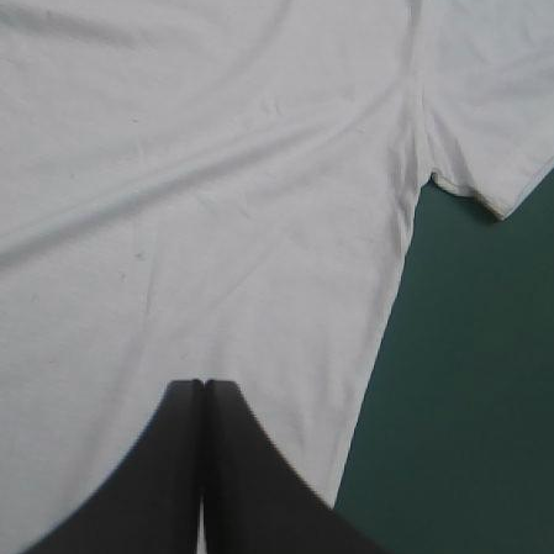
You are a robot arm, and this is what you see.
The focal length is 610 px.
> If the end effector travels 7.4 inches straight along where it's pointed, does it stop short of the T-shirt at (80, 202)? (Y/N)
Y
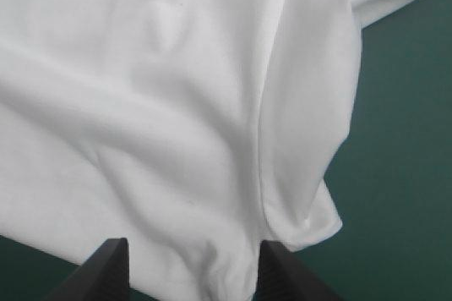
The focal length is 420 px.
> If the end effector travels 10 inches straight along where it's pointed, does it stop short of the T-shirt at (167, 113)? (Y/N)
N
